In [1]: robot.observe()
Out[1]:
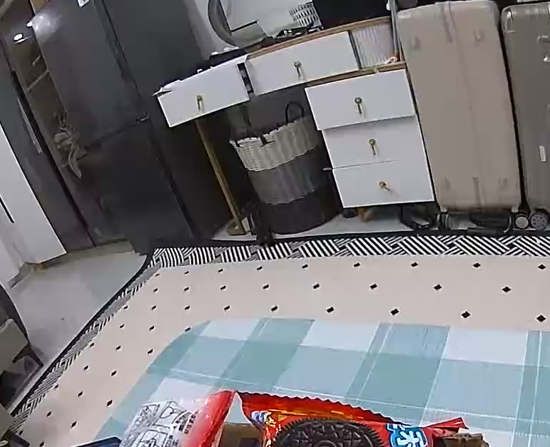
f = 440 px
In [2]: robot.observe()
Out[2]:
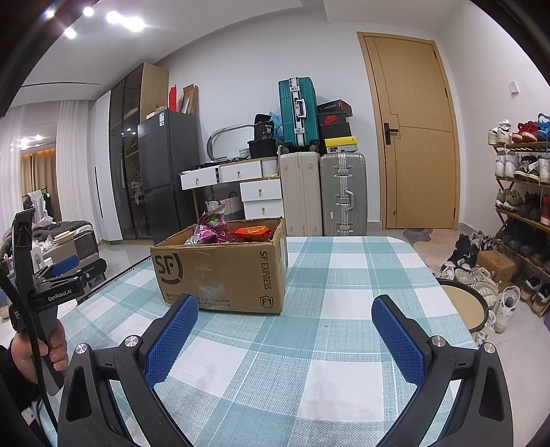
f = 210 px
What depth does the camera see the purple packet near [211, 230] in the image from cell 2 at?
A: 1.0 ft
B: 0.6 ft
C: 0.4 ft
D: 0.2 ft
A
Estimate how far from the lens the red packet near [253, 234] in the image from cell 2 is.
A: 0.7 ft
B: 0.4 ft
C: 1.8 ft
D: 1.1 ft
D
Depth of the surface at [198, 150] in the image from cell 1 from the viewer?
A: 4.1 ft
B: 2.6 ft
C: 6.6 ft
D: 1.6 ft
C
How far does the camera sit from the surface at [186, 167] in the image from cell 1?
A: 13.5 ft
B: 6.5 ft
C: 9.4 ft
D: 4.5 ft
B
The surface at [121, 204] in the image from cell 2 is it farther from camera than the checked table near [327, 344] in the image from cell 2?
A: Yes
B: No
A
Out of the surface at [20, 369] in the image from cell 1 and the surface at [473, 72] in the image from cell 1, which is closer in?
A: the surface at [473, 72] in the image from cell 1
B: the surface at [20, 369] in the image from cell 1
A
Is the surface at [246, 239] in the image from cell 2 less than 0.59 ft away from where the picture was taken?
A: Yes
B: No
B
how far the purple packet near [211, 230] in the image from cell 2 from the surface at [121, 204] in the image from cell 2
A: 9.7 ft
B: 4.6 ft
A
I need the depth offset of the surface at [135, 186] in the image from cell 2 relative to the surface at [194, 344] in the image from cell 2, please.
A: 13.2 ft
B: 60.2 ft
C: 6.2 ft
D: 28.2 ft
C
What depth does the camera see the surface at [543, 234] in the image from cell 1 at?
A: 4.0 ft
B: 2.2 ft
A
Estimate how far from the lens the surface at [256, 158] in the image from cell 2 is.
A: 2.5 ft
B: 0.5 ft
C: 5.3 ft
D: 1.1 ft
C
